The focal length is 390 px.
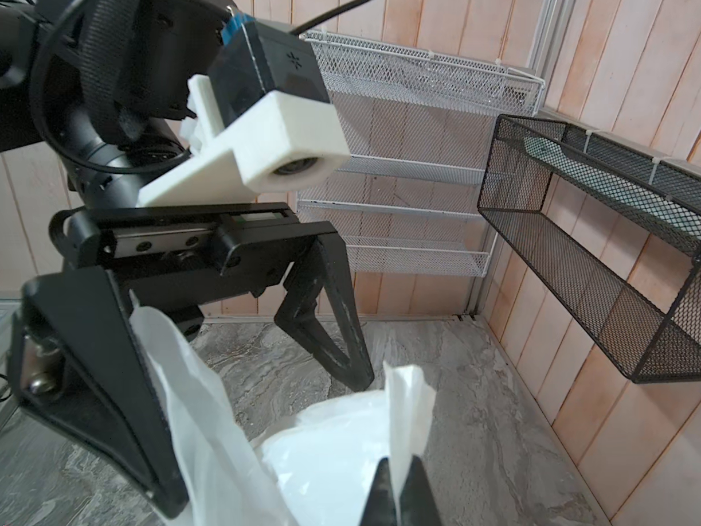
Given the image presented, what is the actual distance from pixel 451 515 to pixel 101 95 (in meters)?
0.202

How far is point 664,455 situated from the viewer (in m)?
0.391

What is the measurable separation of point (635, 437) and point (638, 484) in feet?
0.171

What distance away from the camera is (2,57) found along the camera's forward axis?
0.192 m

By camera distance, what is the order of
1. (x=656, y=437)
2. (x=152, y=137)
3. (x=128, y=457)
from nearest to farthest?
(x=128, y=457) < (x=152, y=137) < (x=656, y=437)

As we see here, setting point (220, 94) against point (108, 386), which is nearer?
point (108, 386)

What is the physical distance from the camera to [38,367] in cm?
14.0

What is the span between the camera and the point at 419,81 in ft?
1.727

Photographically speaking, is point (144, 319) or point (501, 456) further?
point (501, 456)

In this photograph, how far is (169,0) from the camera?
167mm

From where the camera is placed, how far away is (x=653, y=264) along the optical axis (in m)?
0.412

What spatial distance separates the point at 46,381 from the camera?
0.141 meters

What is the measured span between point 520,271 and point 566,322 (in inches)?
5.48

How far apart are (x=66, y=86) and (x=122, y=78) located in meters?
0.039

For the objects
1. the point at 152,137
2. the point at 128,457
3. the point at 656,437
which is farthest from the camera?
the point at 656,437

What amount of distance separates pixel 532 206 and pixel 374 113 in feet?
0.917

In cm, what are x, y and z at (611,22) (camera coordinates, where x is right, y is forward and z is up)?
(35.8, 47.6, 30.7)

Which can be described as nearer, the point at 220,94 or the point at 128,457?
the point at 128,457

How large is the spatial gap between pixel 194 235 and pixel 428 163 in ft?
1.537

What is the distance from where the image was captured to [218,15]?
0.174 m

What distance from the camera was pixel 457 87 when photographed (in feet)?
1.745

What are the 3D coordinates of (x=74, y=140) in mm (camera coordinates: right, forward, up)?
(-126, 198, 54)

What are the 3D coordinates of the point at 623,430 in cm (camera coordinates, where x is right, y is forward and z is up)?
(34.7, 44.3, -19.8)
